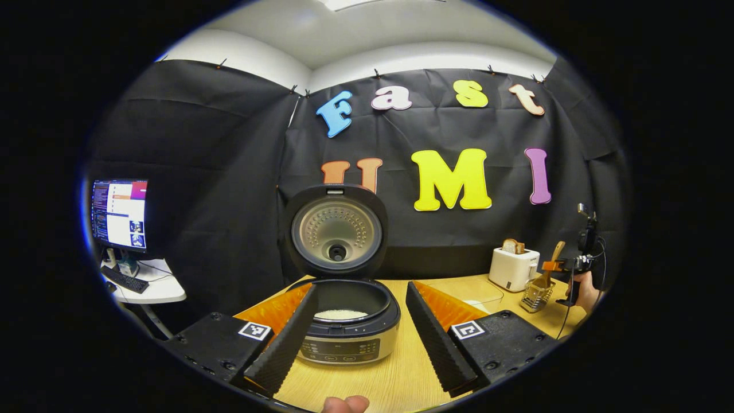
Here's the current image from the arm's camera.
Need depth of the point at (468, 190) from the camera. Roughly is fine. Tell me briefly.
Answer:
The depth is 645 millimetres.
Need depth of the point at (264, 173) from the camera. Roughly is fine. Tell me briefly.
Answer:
The depth is 843 millimetres.
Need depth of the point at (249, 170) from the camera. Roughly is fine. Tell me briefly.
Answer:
The depth is 778 millimetres.
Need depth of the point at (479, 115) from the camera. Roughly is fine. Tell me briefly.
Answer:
The depth is 617 millimetres.
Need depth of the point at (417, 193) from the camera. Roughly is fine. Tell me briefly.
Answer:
The depth is 727 millimetres.
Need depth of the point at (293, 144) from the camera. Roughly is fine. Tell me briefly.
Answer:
The depth is 928 millimetres.
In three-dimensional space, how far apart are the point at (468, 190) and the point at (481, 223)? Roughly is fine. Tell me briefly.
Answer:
Estimated: 165 millimetres.
